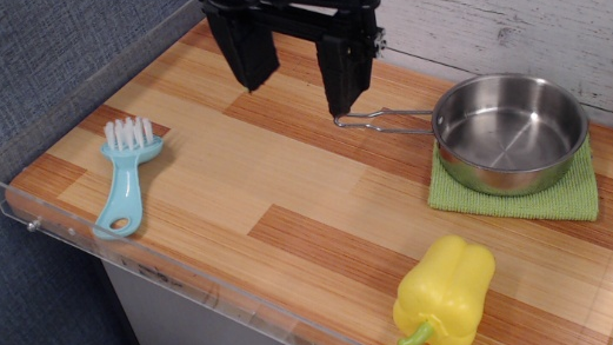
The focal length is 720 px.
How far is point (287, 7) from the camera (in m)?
0.339
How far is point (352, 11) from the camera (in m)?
0.319
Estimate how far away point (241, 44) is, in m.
0.358
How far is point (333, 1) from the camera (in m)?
0.306
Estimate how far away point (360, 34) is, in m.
0.318
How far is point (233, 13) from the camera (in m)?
0.345
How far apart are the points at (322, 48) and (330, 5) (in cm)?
2.1
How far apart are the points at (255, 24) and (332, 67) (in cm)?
5.0
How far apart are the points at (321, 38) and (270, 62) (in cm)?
7.2
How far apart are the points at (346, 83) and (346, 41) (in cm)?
2.3
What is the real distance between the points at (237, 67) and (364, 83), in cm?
6.6
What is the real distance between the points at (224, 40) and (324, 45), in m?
0.063
